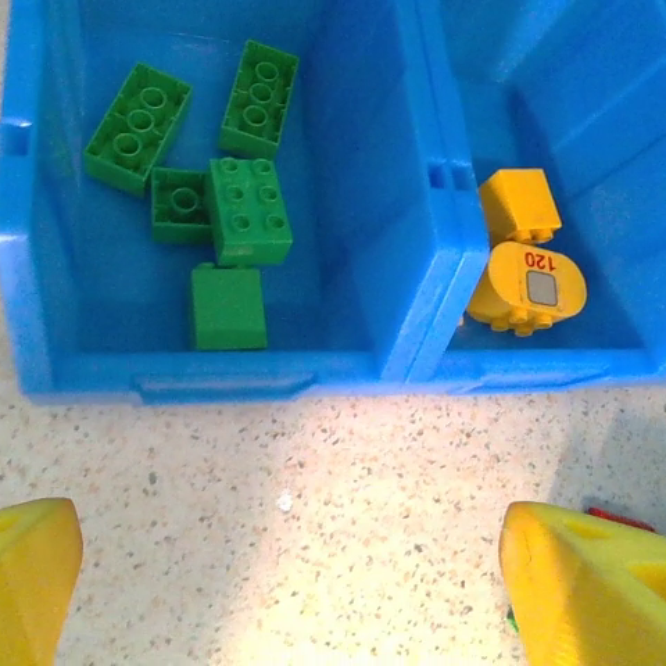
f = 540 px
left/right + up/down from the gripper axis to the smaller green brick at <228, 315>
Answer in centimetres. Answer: Go 2.8 cm left and 3.1 cm down.
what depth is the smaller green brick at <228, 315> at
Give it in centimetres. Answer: Somewhere near 24.2 cm.
